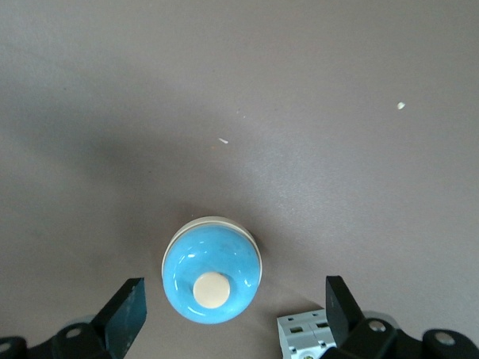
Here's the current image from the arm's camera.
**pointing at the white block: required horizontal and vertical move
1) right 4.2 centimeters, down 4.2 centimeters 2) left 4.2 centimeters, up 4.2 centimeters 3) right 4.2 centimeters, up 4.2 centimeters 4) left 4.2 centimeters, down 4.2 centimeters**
1

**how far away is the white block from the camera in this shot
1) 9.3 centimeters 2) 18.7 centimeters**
2

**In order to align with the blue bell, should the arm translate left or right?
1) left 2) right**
1

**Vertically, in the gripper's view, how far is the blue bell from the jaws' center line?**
Up 0.5 centimeters

